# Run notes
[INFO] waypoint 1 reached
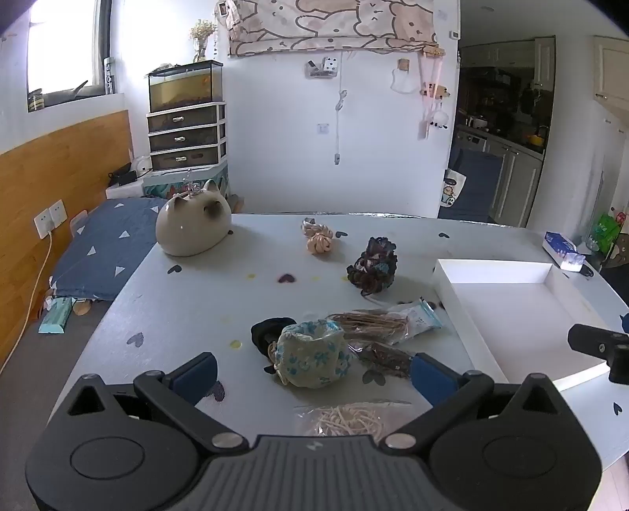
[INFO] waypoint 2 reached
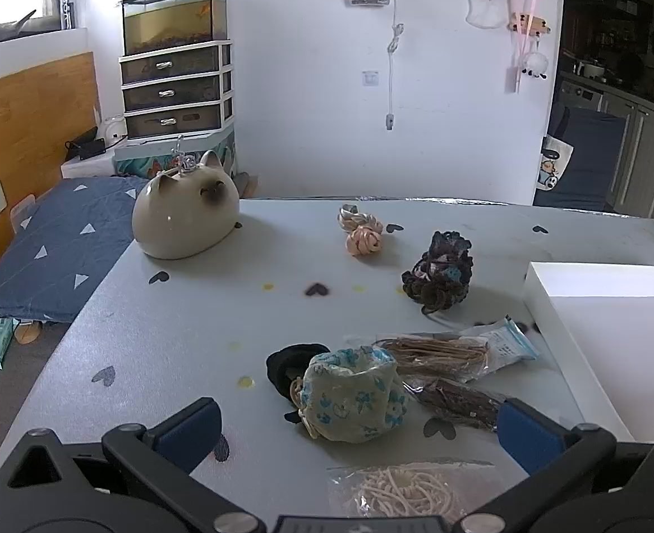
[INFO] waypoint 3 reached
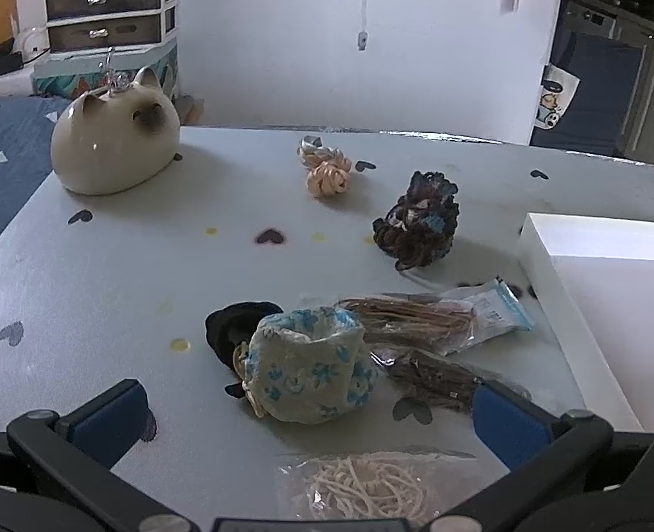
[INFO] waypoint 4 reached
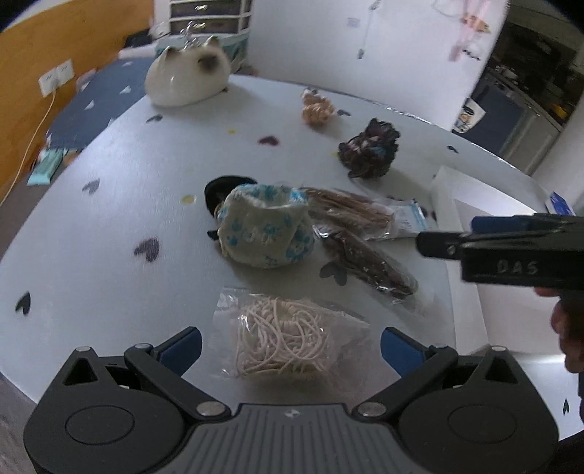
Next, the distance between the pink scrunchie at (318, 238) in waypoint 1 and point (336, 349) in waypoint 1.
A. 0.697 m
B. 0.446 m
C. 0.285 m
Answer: C
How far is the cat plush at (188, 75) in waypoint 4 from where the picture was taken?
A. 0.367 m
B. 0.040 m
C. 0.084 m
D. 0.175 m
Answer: A
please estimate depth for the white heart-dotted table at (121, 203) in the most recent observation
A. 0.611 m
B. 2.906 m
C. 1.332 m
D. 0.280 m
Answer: D
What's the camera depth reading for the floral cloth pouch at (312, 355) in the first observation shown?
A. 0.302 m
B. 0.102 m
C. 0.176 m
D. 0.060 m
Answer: A
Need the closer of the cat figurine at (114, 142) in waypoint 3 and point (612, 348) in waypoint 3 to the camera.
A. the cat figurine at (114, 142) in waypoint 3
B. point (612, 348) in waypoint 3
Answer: B
